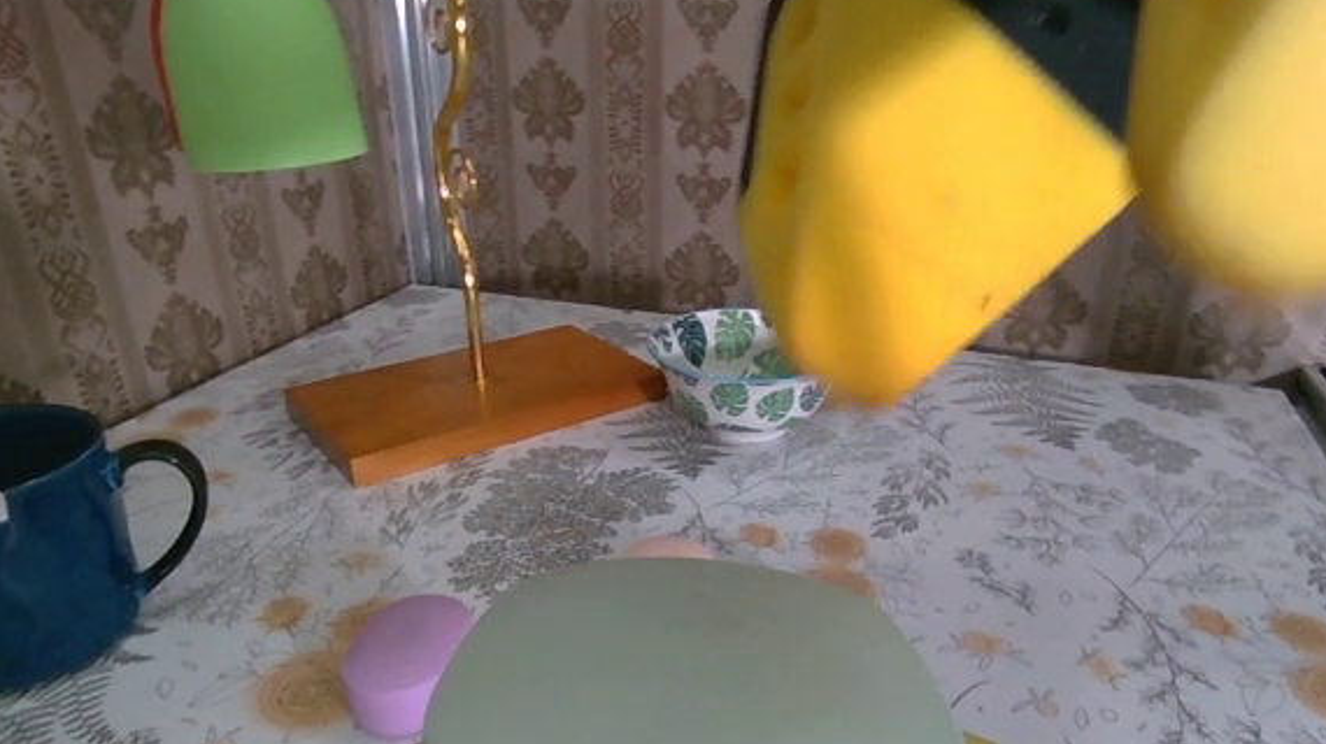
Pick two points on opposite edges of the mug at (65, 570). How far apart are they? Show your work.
Real span ≈ 10.8 cm
Edge pixels: (65, 408), (65, 673)
Span in pixels = 673 - 408 = 265 px
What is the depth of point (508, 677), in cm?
6.7
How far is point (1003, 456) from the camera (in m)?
0.531
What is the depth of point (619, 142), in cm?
77.1
